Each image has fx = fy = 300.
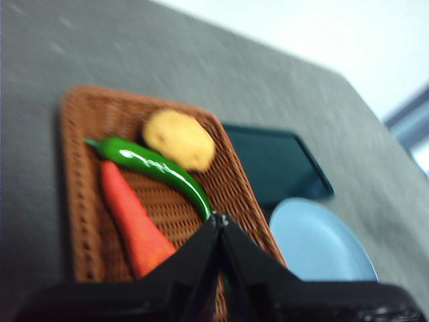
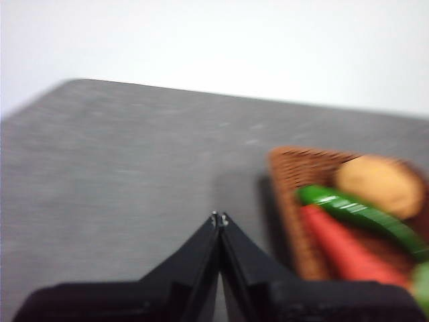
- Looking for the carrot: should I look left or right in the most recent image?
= right
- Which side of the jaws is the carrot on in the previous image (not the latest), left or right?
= left
